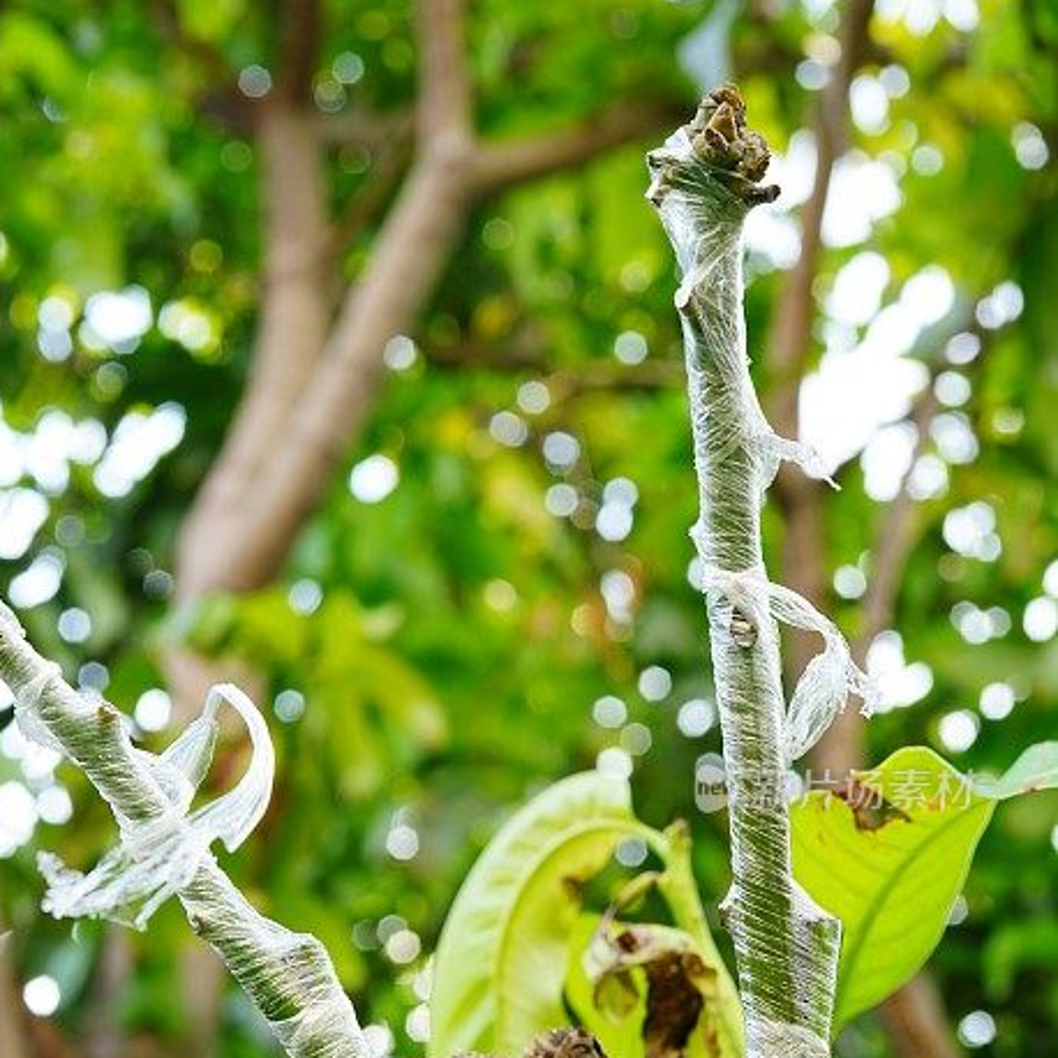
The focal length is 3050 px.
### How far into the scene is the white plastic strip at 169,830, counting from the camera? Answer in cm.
~42.9 cm

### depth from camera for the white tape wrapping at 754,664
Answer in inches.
~16.4 in

